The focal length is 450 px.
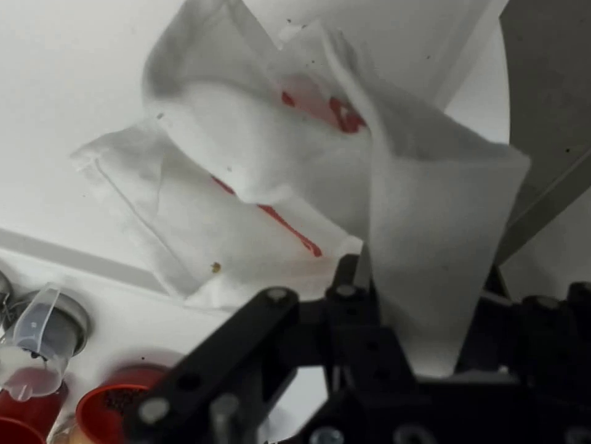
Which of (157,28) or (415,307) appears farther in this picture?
(157,28)

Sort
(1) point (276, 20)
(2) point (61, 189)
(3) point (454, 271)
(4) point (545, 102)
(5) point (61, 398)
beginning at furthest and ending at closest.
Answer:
(4) point (545, 102) > (5) point (61, 398) > (2) point (61, 189) > (1) point (276, 20) > (3) point (454, 271)

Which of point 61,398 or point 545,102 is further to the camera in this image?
point 545,102

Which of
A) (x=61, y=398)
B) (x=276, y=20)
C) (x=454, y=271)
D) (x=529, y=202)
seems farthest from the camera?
(x=529, y=202)

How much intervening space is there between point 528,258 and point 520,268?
0.034 metres

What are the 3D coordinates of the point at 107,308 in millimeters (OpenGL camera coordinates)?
(-223, -103, -534)

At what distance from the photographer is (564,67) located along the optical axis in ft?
3.626

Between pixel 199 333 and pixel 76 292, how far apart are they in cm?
14.9

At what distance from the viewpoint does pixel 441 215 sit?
0.434 feet

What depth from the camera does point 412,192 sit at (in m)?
0.132

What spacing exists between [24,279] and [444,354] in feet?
1.687

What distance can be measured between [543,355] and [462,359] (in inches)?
1.73

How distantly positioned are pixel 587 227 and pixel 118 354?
1.054 meters

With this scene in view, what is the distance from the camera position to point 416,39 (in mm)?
367

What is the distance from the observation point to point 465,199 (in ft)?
0.430

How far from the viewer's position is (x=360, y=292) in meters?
0.127

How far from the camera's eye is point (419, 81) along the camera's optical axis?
0.383 meters

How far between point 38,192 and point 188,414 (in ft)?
1.447

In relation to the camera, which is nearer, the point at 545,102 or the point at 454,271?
the point at 454,271

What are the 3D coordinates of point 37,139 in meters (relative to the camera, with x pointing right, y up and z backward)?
(-0.240, 0.077, -0.421)

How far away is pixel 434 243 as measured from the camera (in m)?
0.134

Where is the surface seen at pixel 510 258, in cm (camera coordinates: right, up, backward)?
(58.8, -10.1, -124.3)

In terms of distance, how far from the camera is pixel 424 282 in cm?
13.5
